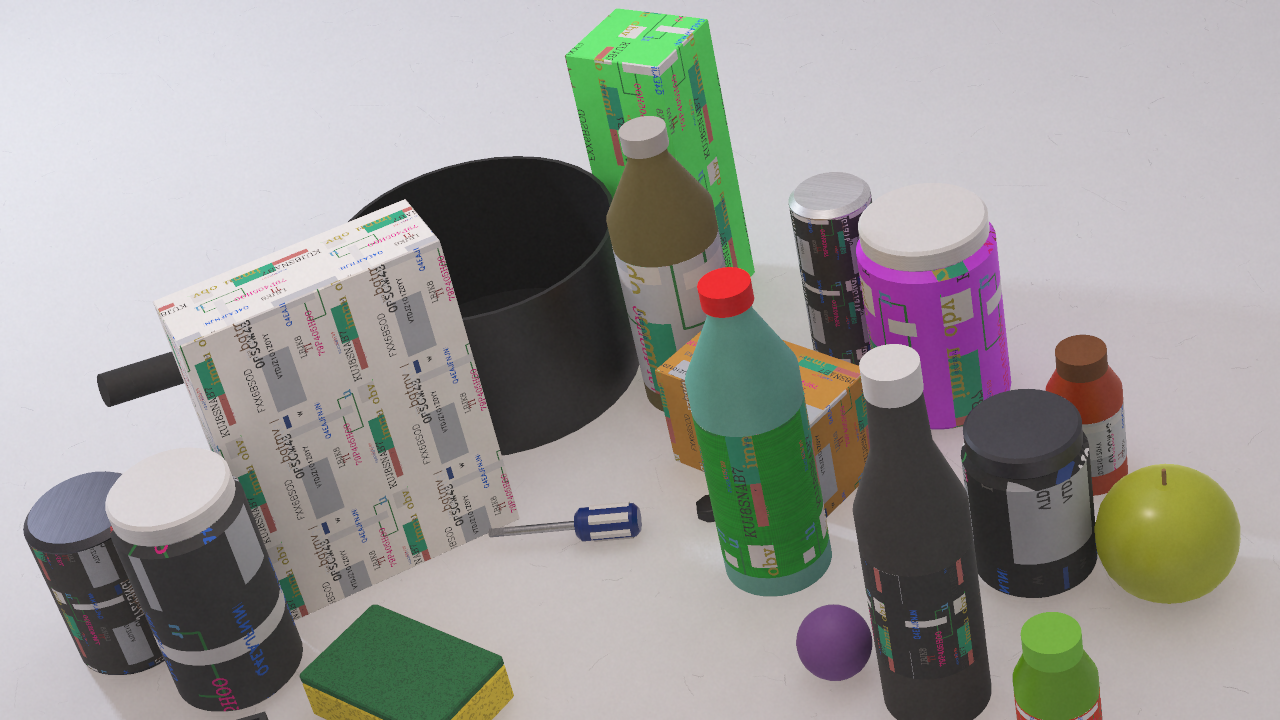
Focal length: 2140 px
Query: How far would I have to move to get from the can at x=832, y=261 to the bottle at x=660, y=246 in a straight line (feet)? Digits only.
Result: 0.4
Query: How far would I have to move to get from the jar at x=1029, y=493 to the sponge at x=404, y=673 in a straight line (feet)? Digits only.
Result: 1.2
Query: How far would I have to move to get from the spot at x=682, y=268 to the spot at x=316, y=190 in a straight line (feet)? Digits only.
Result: 1.7
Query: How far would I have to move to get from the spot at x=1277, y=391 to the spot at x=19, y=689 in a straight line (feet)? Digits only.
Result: 2.7
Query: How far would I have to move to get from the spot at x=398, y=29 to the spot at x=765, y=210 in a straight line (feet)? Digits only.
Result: 1.7
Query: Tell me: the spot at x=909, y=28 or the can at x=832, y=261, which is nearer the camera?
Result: can at x=832, y=261
